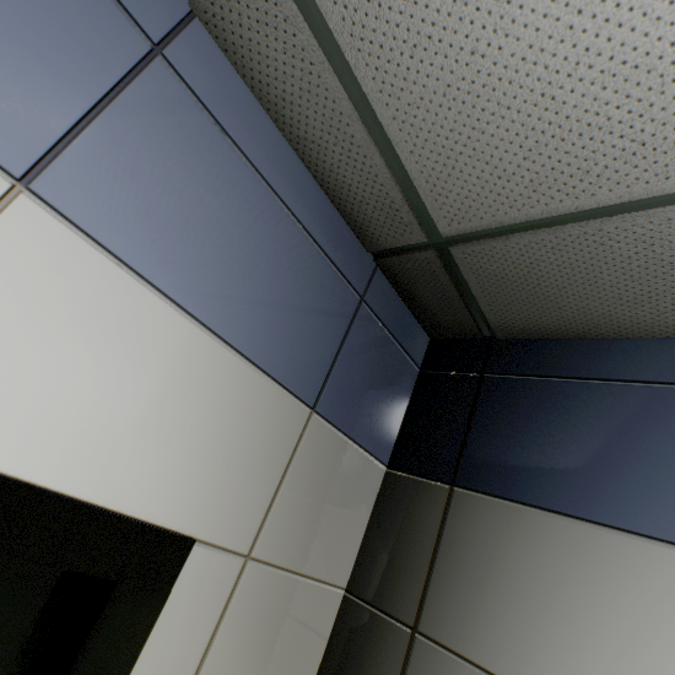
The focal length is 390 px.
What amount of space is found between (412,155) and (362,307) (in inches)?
23.7

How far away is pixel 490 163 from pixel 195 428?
1.09 metres

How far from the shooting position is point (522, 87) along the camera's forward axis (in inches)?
36.9

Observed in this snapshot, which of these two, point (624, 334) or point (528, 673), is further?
point (624, 334)

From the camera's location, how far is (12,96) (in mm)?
758

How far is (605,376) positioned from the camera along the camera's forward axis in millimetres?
1457

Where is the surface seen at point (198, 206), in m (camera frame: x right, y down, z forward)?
(-0.38, -0.35, 1.06)

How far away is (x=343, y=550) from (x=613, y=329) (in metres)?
1.30

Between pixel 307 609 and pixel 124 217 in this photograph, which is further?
pixel 307 609

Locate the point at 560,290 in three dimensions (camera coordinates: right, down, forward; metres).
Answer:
(0.77, -0.16, 1.42)

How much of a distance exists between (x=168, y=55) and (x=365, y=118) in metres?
0.54

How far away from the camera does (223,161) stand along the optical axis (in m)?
1.12

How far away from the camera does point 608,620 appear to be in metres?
1.08

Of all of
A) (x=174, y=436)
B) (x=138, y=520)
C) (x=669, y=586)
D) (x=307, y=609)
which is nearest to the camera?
(x=138, y=520)

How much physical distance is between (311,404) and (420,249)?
71cm

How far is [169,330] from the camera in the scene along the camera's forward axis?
0.99 metres

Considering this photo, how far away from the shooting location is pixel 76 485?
83cm

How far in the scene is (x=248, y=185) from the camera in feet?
3.88

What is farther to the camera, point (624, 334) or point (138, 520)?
point (624, 334)

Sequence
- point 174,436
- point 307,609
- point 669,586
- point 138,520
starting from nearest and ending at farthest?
point 138,520, point 174,436, point 669,586, point 307,609

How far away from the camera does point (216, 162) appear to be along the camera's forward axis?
110 cm

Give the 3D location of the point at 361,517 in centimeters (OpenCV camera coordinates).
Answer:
(9, 73, 159)

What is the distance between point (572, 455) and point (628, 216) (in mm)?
770
